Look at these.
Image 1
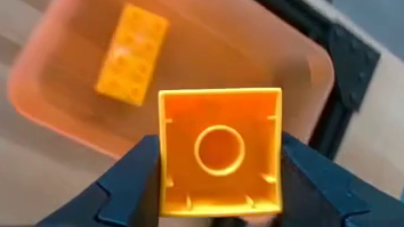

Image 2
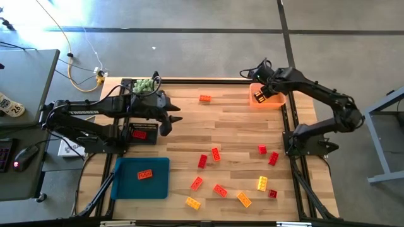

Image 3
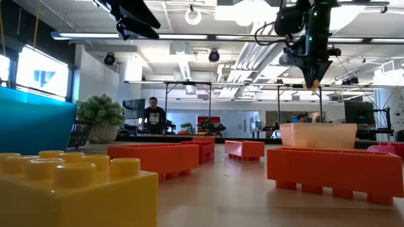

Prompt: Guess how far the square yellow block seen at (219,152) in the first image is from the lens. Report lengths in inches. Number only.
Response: 3.8

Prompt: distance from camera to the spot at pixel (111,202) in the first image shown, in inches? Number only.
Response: 2.6

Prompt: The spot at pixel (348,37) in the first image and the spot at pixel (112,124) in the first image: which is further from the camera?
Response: spot at pixel (348,37) in the first image

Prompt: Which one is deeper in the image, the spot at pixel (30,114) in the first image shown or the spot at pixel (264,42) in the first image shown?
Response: spot at pixel (264,42) in the first image shown

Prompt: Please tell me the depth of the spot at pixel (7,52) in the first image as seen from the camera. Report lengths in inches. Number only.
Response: 9.5

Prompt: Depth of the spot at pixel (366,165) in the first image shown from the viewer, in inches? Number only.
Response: 14.8

